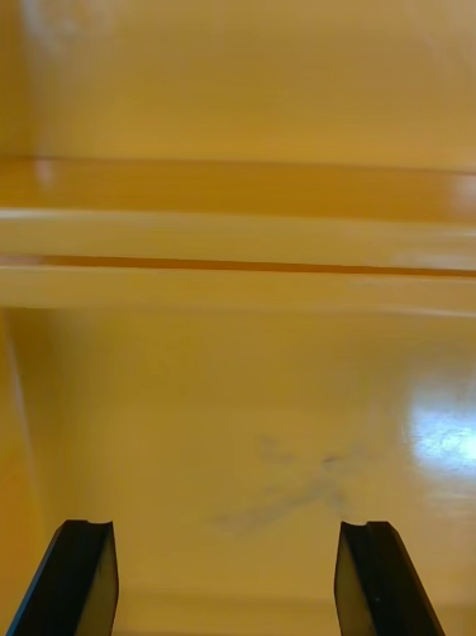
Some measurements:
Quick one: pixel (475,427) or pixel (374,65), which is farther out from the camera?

pixel (475,427)

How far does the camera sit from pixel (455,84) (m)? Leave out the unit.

0.186

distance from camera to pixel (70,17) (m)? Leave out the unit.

0.177

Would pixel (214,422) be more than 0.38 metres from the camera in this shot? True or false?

False.

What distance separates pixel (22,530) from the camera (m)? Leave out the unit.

0.271

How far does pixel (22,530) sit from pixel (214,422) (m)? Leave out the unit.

0.121

